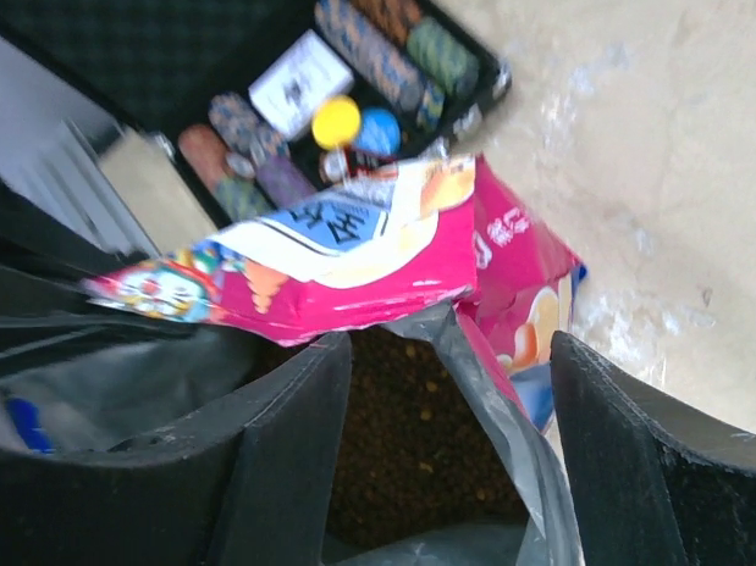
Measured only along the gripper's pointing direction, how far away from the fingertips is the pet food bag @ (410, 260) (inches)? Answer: 2.0 inches.
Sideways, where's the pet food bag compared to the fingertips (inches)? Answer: Left: 0.5 inches.
